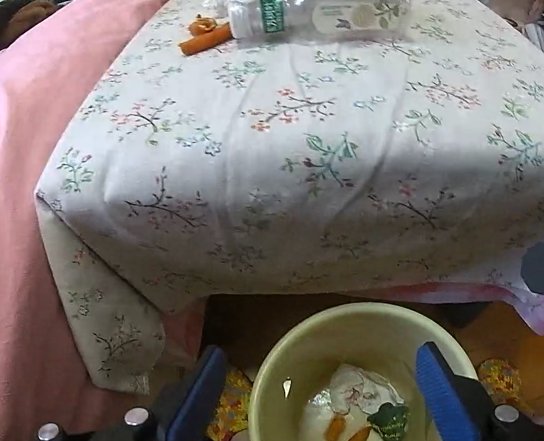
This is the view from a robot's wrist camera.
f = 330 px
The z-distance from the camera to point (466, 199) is 18 centimetres.
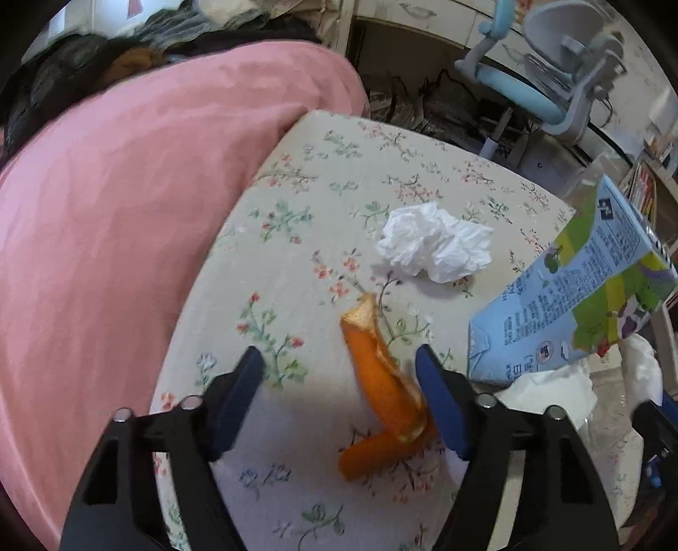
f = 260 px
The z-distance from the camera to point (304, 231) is 16 centimetres.
